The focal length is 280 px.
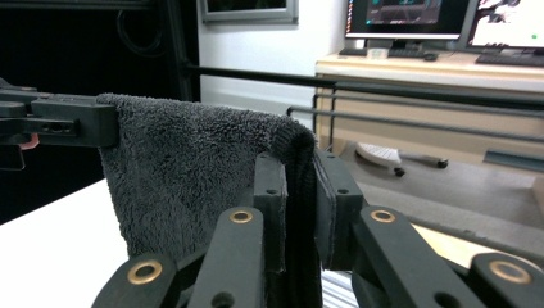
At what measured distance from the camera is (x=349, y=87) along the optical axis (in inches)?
44.23

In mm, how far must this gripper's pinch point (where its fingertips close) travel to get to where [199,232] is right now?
63

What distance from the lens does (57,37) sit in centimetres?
118.6

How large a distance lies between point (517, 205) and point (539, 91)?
0.770m

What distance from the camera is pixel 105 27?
1333 mm

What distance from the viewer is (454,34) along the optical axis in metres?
1.423

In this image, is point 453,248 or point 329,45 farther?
point 329,45

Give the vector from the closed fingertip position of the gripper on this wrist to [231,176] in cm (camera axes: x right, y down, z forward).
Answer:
(-2.6, 0.3, 0.6)

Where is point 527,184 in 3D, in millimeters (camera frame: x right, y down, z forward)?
(1543, 183, 1666)

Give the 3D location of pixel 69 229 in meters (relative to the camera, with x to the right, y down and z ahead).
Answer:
(-0.357, 0.133, 0.490)

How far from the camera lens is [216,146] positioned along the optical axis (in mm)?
122

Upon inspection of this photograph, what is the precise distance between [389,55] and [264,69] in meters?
0.681

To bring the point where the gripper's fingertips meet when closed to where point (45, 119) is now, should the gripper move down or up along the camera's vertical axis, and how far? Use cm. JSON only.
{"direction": "up", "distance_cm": 2.4}

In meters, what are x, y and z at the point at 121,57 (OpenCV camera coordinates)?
(-0.778, -0.501, 1.435)

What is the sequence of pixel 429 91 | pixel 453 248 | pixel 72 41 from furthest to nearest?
1. pixel 72 41
2. pixel 429 91
3. pixel 453 248

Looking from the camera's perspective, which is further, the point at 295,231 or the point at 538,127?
the point at 538,127

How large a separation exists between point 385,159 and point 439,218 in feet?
1.668

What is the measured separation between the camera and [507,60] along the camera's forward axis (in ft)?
3.946

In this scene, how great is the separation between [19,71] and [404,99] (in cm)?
164.6

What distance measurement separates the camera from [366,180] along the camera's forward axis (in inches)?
69.43

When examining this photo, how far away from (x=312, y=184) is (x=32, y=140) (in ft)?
0.519

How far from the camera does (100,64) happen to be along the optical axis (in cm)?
136.2

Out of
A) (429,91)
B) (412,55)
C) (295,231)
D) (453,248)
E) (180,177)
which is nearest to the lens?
(295,231)

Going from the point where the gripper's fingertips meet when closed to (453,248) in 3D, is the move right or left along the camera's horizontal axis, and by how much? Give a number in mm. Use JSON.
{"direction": "right", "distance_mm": 290}

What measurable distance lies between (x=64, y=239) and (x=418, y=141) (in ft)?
4.625

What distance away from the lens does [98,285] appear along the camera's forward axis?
383 mm

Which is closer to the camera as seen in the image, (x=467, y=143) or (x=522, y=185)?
(x=467, y=143)
